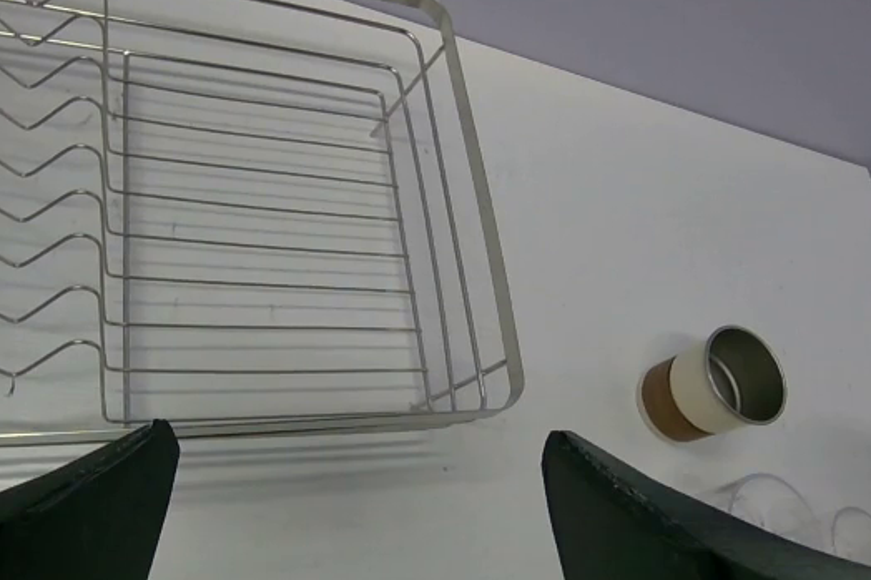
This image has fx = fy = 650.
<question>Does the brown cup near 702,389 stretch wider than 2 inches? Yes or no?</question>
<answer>Yes.</answer>
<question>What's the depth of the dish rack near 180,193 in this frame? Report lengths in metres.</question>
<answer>0.458 metres.</answer>
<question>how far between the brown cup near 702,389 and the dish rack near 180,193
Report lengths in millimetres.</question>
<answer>400 millimetres.</answer>
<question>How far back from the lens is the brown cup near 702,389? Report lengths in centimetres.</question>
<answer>47.0 centimetres.</answer>
